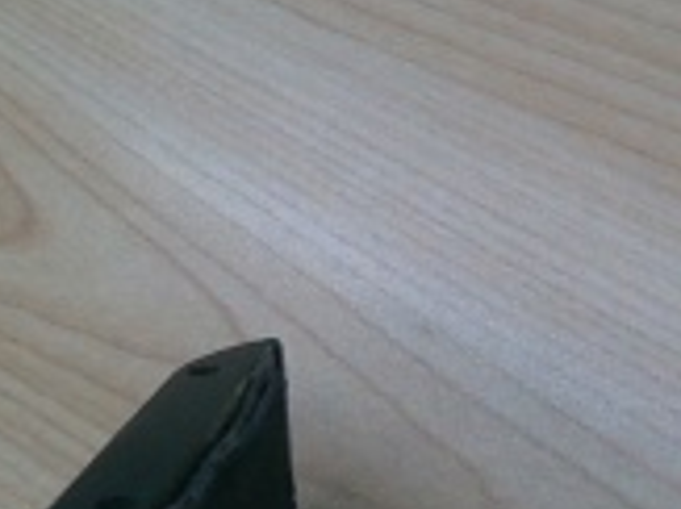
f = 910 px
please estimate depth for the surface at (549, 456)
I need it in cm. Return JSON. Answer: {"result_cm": 10.6}
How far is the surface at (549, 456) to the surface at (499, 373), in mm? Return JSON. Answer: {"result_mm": 13}
